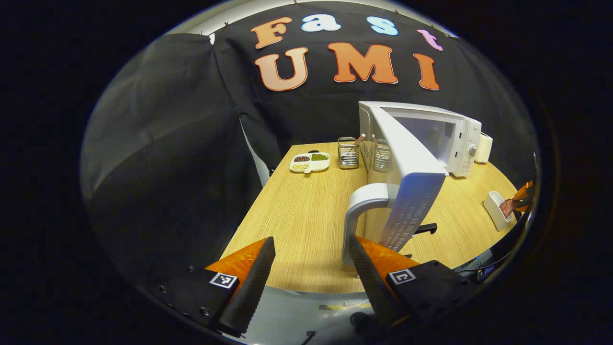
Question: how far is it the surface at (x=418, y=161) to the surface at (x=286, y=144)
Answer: 100.2 cm.

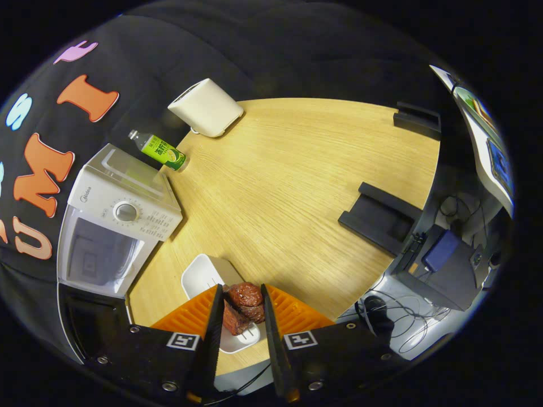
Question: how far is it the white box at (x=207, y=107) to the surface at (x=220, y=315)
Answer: 42.6 cm.

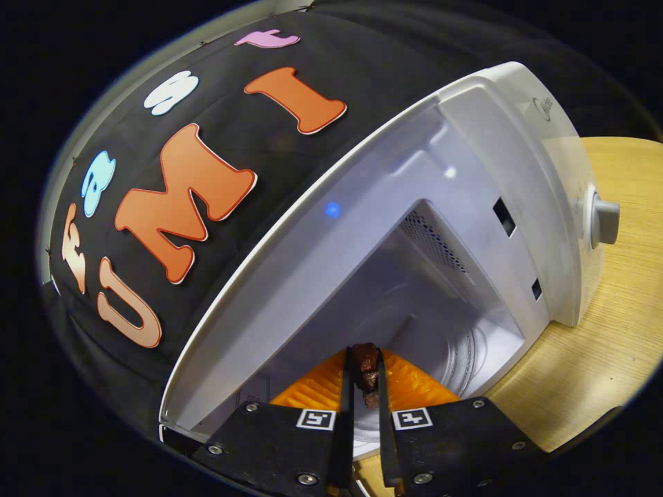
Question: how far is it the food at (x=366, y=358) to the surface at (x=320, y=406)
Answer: 5.2 cm.

